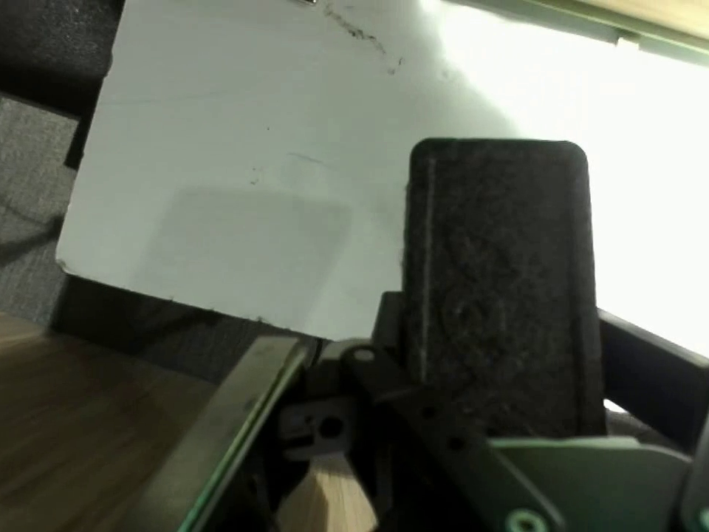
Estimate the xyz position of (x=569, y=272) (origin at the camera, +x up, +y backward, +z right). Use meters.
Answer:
(-0.002, -0.140, 0.057)

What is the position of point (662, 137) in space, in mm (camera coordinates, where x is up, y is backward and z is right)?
(58, -232, 138)

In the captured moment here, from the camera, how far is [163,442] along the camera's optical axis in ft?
2.695

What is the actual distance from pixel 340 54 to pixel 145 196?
0.102 meters

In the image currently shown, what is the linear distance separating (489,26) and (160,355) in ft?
3.805

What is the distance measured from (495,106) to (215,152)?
0.122 meters

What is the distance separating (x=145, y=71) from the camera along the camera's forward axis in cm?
23.6

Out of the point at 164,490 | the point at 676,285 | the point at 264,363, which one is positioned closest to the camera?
the point at 164,490

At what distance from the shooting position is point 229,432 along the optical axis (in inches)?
3.75

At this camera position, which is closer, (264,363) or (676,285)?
(264,363)

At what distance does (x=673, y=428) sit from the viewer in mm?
87

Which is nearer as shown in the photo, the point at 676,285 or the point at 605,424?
the point at 605,424

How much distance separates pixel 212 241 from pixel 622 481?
7.30 inches

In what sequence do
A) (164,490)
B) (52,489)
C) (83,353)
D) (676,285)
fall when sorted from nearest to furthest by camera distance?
(164,490) < (676,285) < (52,489) < (83,353)

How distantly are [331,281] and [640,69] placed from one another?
16.7cm

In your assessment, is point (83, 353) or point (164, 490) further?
point (83, 353)

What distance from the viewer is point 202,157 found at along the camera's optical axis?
0.234 m

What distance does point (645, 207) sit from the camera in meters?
0.231

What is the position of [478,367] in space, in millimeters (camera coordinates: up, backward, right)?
(-25, -134, 31)

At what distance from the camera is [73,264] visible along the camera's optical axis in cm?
23.2

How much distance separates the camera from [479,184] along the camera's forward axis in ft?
0.488

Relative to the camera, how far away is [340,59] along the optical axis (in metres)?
0.235
